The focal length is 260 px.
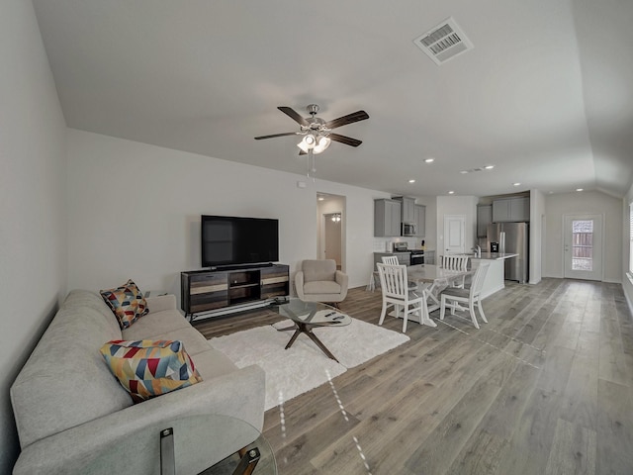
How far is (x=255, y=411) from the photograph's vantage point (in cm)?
137

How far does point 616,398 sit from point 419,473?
80.1 inches

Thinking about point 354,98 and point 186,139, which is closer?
point 354,98

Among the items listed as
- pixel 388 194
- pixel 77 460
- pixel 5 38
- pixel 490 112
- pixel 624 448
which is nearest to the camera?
pixel 77 460

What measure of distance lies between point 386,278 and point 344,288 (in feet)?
2.74

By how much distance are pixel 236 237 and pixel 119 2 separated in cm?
317

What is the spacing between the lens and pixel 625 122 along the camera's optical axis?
2600 mm

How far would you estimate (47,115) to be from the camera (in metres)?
2.03

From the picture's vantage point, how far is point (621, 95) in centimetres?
214

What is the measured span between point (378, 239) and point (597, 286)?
5.78 meters

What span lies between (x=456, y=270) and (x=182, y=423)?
14.6 feet

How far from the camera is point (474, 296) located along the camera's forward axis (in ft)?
12.7

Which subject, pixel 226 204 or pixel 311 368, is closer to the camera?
pixel 311 368

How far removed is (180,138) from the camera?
343 centimetres

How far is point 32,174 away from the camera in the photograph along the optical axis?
1.56m

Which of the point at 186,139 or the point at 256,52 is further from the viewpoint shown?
the point at 186,139

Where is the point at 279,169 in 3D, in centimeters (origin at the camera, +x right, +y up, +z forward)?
(-73, 133, 500)

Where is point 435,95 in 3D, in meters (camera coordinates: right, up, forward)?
(1.09, 1.29, 2.33)

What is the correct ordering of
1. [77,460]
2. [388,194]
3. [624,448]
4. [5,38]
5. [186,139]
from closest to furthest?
[77,460] < [5,38] < [624,448] < [186,139] < [388,194]

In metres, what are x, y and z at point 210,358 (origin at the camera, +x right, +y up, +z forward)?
(-0.79, -0.90, 1.90)

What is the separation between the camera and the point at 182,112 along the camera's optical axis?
271cm

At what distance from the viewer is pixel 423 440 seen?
1.70 metres

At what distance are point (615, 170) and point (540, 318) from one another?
2.86 meters
